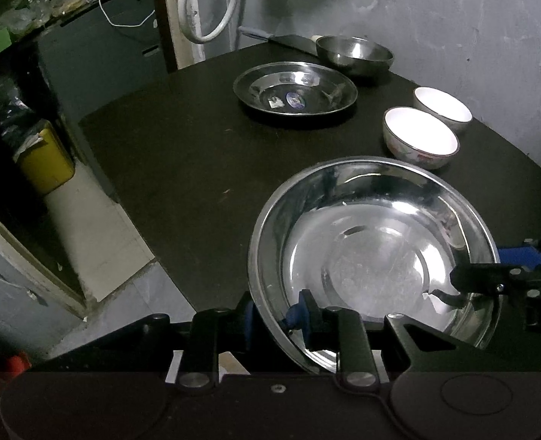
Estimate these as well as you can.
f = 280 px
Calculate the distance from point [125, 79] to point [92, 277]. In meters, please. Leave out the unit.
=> 0.792
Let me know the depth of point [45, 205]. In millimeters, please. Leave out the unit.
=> 1199
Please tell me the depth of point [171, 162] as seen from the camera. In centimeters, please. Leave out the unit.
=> 28.1
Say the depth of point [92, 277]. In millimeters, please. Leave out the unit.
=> 975
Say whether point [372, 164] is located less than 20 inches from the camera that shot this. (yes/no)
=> Yes
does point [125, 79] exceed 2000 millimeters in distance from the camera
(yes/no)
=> No
